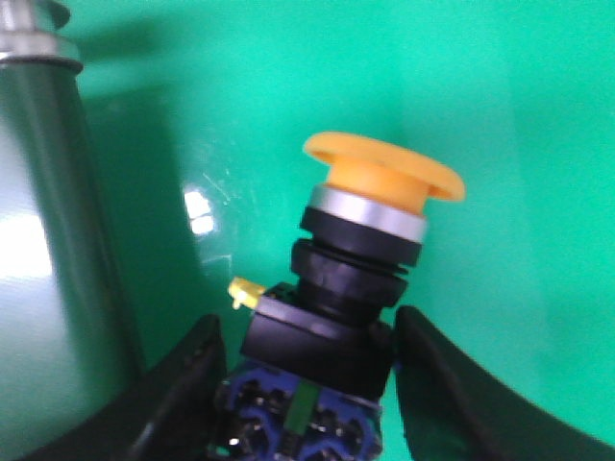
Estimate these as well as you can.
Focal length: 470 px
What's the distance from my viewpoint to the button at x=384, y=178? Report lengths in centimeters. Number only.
10.5

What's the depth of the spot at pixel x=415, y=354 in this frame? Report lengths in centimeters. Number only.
9.9

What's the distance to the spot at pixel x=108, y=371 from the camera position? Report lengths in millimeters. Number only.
107

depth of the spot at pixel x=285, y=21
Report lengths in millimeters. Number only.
170

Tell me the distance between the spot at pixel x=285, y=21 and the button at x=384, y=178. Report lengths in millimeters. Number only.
92

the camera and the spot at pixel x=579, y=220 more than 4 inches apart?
yes

